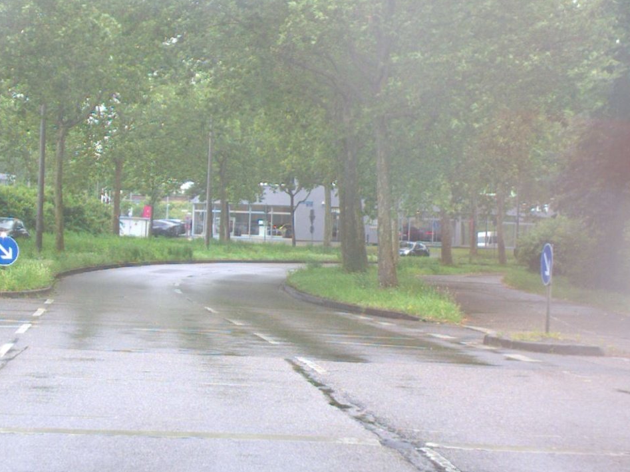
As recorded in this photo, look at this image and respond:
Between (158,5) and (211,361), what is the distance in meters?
31.8

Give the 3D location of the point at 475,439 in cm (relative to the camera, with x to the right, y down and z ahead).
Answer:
(124, 156, 1755)

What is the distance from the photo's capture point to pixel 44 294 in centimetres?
4399

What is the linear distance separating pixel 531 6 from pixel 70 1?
36.3 feet

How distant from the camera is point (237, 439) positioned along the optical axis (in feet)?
53.5

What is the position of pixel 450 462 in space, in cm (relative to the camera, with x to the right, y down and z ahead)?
(92, 153, 1551)

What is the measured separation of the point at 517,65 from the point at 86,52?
11781 mm

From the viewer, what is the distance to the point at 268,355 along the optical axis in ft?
88.1

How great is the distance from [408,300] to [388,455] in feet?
107

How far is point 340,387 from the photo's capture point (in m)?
22.8

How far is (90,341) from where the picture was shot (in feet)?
93.4

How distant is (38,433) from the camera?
53.2 feet

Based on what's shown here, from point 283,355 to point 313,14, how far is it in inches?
1163

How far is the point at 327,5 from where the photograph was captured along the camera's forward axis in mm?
49894

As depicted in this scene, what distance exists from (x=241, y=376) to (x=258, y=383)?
974mm

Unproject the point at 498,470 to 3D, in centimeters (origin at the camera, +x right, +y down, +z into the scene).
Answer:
(124, 157, 1543)

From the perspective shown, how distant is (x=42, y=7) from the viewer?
172 feet

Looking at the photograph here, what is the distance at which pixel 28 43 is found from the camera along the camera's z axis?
50668mm
